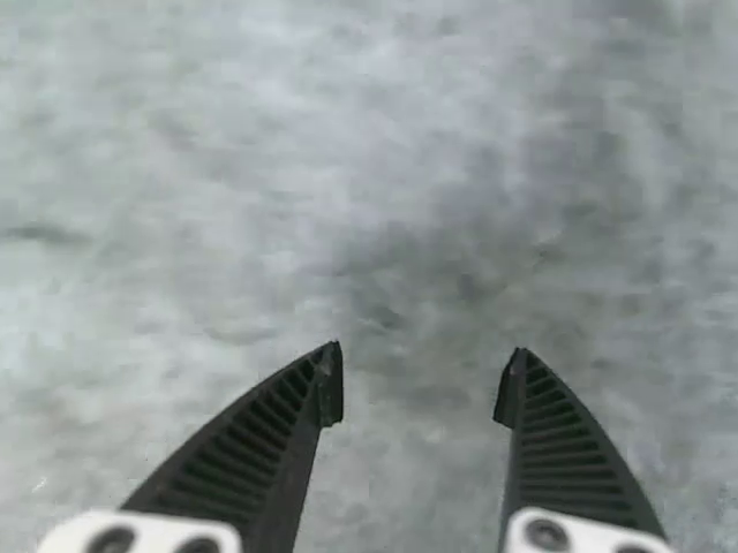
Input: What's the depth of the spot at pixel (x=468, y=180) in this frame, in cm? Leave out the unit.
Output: 12.9
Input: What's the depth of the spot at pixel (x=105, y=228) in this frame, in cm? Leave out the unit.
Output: 13.4
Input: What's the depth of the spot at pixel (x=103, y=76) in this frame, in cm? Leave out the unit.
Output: 13.0
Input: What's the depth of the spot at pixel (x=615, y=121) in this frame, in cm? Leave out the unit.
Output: 12.6
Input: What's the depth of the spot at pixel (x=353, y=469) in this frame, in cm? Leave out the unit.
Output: 13.6
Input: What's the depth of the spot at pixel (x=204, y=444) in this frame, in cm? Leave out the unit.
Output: 9.1
